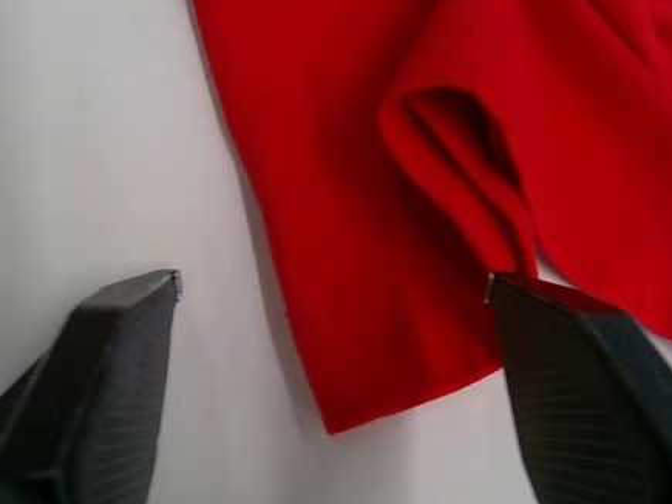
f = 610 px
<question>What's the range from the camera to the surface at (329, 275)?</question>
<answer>4.4 inches</answer>
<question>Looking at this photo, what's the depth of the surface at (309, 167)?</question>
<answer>4.6 inches</answer>
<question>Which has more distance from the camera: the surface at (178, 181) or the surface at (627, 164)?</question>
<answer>The surface at (627, 164)</answer>
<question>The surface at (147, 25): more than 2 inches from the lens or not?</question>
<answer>Yep</answer>
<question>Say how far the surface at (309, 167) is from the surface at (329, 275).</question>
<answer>0.9 inches</answer>
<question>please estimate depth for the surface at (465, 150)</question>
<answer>4.4 inches</answer>
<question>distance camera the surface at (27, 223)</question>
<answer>3.8 inches</answer>
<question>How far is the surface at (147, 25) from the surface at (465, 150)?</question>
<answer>2.6 inches</answer>
